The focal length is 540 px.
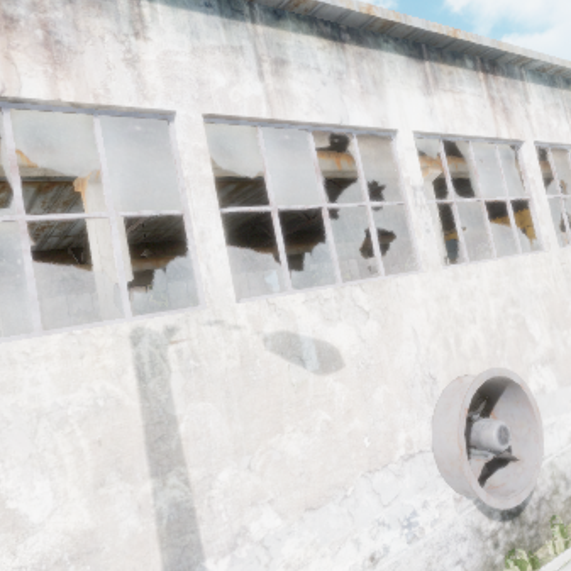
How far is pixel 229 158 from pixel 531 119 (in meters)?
7.07

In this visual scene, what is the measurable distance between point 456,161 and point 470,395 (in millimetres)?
8466

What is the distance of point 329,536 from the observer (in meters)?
7.52

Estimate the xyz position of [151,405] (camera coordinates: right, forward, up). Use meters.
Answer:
(-1.46, 6.65, -1.35)

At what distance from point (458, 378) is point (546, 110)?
24.8ft

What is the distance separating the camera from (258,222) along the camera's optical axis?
24.9 m

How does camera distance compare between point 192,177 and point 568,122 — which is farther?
point 568,122

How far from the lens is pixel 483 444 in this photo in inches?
344

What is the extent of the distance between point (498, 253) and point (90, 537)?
38.2m

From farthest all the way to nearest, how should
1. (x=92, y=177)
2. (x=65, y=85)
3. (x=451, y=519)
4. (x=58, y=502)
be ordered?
(x=92, y=177) → (x=451, y=519) → (x=65, y=85) → (x=58, y=502)

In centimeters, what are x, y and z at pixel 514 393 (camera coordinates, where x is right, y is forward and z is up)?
(413, 930, -194)

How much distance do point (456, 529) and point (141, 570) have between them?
4972mm

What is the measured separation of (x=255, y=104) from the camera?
801 centimetres

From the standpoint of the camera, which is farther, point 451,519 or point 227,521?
point 451,519

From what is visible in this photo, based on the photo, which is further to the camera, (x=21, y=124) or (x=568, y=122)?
(x=568, y=122)

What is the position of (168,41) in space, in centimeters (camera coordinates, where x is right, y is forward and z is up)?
(-151, 747, 329)

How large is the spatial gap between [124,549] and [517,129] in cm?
1078

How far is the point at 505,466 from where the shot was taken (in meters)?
9.39

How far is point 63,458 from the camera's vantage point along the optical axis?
6142 millimetres

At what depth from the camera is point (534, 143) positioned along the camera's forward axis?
12034mm

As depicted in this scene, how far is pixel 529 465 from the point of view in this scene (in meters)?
9.02

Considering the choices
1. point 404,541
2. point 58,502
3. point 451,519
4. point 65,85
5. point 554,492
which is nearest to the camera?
point 58,502

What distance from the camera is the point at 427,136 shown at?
33.2 ft
